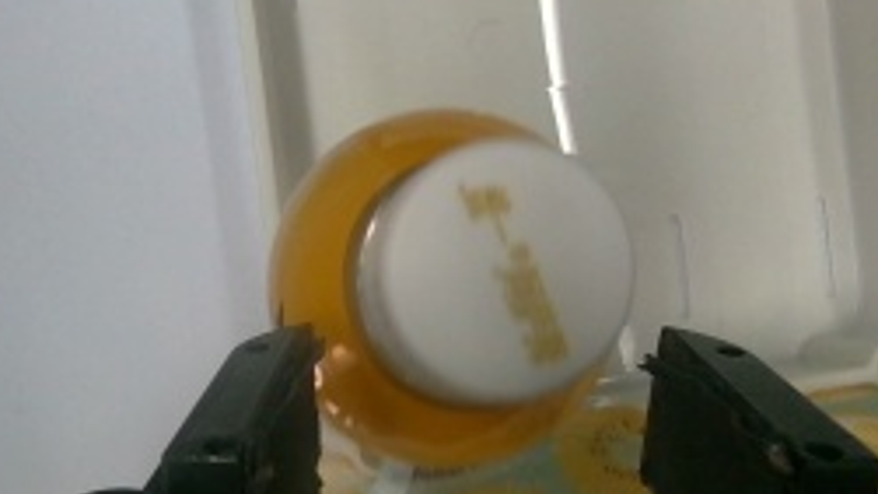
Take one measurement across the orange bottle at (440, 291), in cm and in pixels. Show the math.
Real span: about 5.9 cm
Opposite edges: (351, 433), (537, 140)
Apparent span = sqrt((537 - 351)^2 + (433 - 140)^2) = 347 px
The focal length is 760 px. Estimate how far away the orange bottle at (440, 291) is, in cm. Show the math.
Distance from the camera = focal length * real span / apparent span = 760 * 5.9 / 347 = 12.9 cm
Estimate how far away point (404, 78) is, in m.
0.25
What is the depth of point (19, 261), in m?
0.24
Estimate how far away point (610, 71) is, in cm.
25.4
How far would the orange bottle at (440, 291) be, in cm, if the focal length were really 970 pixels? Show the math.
Distance from the camera = focal length * real span / apparent span = 970 * 5.9 / 347 = 16.5 cm
